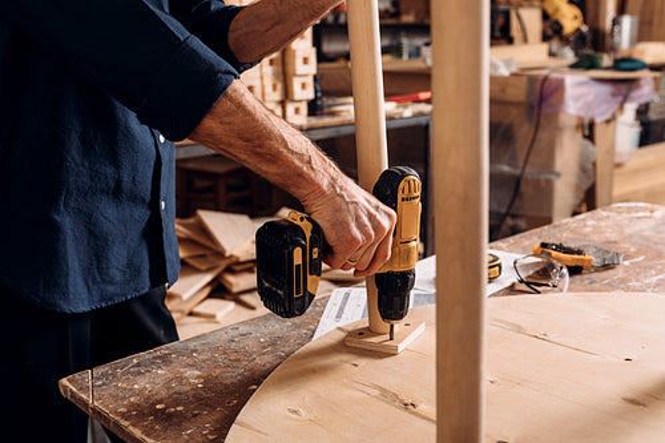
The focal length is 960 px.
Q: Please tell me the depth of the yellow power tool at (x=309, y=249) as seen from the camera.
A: It's about 1.15 metres away.
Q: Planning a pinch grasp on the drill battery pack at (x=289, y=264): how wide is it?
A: Best guess: 0.07 metres.
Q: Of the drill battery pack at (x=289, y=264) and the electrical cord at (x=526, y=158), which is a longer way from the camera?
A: My answer is the electrical cord.
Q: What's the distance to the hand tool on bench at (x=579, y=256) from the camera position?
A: It's roughly 1.53 metres from the lens.
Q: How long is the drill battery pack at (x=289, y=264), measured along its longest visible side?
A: Estimated 0.13 metres.
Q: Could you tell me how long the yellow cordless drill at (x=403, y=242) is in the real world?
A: It's about 0.22 metres long.
